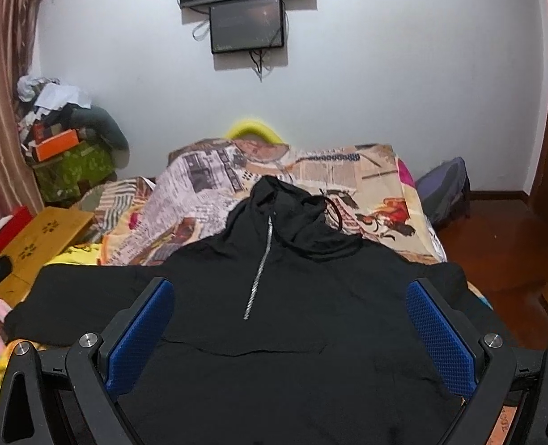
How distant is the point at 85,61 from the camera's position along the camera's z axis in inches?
49.92

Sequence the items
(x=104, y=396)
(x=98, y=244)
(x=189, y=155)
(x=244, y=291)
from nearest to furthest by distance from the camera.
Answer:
(x=104, y=396)
(x=244, y=291)
(x=98, y=244)
(x=189, y=155)

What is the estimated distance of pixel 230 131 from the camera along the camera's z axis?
1498mm

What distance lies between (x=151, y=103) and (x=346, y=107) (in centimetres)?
115.0

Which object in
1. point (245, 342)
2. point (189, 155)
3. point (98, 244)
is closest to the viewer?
point (245, 342)

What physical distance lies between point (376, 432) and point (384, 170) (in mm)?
744

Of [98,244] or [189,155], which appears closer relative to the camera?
[98,244]

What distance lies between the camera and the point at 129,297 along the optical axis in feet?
1.45

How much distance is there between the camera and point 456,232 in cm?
133.9

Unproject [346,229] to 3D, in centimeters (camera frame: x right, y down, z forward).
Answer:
(15.7, 1.5, 58.6)

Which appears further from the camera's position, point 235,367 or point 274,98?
point 274,98

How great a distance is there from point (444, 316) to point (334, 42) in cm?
150.5

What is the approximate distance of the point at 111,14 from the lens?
1.11 metres

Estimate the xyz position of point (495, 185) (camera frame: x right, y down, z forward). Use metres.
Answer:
(1.638, -0.245, 1.538)

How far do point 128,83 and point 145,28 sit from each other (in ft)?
1.18

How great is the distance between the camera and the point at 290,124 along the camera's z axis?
4.828 feet

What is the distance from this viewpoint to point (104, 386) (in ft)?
0.18

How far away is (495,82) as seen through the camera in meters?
1.15

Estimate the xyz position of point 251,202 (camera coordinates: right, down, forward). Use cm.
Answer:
(-4.4, -3.9, 53.6)

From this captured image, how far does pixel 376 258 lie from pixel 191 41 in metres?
1.48

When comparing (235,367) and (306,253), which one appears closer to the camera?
(235,367)

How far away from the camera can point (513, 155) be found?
1.39 metres

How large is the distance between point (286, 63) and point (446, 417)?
1.52m
